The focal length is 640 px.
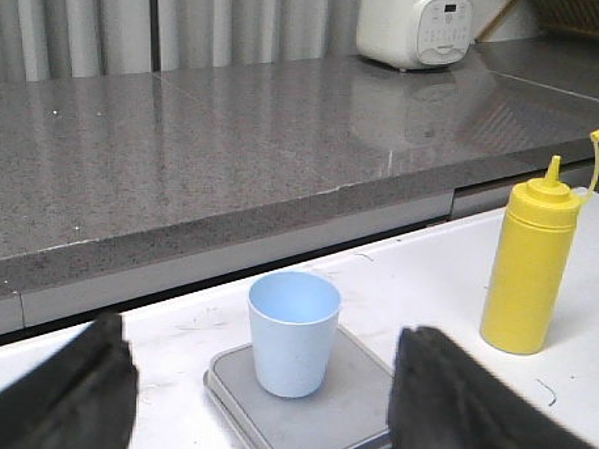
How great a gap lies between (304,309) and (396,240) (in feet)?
1.180

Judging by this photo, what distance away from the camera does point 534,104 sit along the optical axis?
118.3 cm

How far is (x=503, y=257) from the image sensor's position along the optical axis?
0.637 m

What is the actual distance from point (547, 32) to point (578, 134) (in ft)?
2.962

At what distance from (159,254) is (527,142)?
0.601 m

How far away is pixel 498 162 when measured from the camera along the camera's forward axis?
3.060 feet

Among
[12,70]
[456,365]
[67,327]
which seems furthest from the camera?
[12,70]

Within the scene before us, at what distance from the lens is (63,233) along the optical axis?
25.07 inches

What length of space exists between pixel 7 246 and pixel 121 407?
0.562m

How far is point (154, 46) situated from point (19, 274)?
764 millimetres

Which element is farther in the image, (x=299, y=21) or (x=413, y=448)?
(x=299, y=21)

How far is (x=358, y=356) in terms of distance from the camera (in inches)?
22.96

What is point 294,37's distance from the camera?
1.425 meters

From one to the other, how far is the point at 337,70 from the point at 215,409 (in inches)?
37.12

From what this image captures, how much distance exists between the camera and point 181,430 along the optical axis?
54.2 cm

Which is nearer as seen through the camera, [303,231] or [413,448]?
[413,448]

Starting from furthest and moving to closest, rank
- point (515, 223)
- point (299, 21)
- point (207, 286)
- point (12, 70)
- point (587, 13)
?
point (587, 13), point (299, 21), point (12, 70), point (207, 286), point (515, 223)

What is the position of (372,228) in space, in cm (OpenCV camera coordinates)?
(9.8, 0.5, 86.5)

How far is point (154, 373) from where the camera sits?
60.1 centimetres

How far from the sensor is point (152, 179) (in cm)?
77.1

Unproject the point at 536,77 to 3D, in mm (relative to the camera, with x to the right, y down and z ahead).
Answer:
(496, -307, 1369)

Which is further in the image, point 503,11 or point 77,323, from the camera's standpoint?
point 503,11

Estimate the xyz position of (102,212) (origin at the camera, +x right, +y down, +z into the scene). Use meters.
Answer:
(-0.211, -0.013, 0.684)
